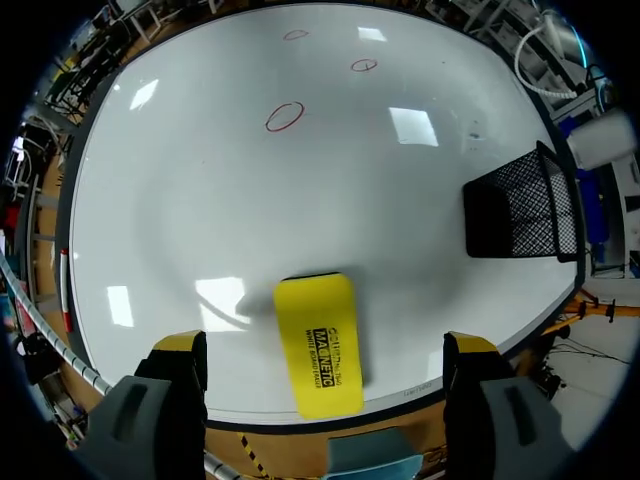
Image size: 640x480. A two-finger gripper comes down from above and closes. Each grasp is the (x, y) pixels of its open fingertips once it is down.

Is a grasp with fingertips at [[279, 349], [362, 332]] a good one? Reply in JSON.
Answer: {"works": true}

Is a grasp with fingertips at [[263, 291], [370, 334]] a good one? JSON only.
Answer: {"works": true}

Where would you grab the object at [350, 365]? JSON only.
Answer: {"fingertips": [[273, 352], [368, 339]]}

